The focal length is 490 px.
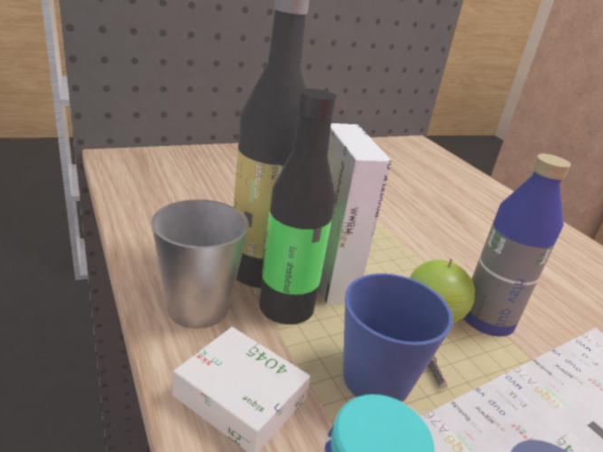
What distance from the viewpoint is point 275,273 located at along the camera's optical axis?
48.0 centimetres

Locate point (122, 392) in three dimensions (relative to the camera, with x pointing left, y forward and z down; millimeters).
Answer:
(399, 1105, 371)

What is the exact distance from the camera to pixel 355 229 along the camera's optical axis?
0.495m

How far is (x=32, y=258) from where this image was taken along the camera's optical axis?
183.2cm

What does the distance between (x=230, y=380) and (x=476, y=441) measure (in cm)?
21.3

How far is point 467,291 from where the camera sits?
504mm

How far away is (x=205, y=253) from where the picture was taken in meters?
0.425

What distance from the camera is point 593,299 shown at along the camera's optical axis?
2.034ft

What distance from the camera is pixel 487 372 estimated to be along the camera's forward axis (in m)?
0.483

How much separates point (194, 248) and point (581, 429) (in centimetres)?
37.9

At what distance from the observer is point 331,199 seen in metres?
0.449

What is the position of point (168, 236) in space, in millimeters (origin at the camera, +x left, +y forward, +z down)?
(130, 484, 10)

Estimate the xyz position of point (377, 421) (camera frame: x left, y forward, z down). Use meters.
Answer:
(-0.043, 0.279, 0.112)

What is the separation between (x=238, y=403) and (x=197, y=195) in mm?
396

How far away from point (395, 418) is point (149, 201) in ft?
1.647

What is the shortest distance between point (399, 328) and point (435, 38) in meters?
0.719

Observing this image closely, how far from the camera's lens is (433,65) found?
1.012m

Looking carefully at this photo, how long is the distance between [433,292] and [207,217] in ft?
0.762
